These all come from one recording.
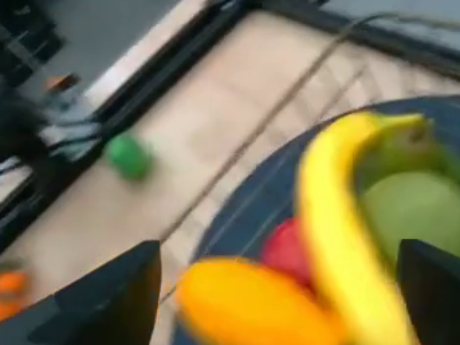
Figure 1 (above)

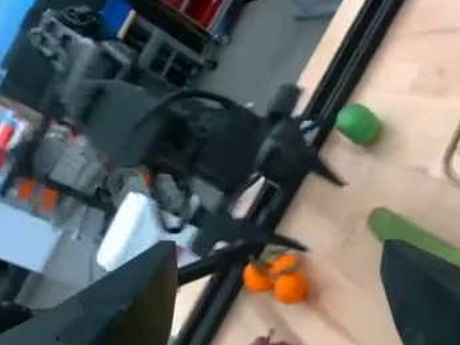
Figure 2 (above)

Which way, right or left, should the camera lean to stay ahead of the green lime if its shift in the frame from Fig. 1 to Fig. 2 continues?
right

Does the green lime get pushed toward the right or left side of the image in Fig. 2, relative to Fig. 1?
right

